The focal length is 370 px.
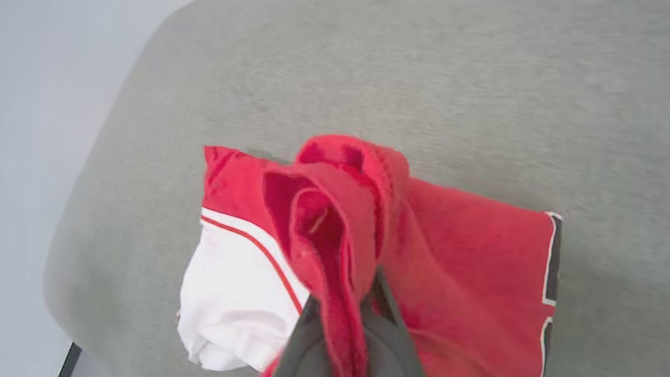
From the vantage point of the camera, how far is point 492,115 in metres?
0.238

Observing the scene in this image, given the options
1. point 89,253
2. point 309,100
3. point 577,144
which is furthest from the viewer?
point 89,253

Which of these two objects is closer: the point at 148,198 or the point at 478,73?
the point at 478,73

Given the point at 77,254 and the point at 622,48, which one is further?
the point at 77,254

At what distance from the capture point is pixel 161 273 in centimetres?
35.1

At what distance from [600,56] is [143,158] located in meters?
0.448

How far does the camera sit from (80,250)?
0.444 meters

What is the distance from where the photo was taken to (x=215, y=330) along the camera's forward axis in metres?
0.251

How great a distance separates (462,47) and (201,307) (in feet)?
0.889

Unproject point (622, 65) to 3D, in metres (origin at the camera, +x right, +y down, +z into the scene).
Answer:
(0.173, -0.074, 0.213)

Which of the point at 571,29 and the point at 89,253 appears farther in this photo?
the point at 89,253

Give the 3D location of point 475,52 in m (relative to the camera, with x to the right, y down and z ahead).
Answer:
(0.102, -0.099, 0.266)

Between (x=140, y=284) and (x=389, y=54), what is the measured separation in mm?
320

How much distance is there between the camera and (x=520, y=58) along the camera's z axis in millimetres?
247

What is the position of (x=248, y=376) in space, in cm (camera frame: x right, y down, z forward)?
(-6.4, 14.0, 26.7)

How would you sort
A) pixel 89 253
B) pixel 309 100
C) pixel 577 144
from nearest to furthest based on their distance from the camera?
pixel 577 144
pixel 309 100
pixel 89 253

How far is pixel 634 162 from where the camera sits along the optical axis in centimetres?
19.0

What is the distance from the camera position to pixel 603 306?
0.174 metres

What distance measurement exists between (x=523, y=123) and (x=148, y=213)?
364 millimetres

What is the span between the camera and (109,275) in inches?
15.65

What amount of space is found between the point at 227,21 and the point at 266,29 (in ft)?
0.309

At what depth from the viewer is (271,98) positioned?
1.173 feet

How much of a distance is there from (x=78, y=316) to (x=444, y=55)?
46.4 centimetres
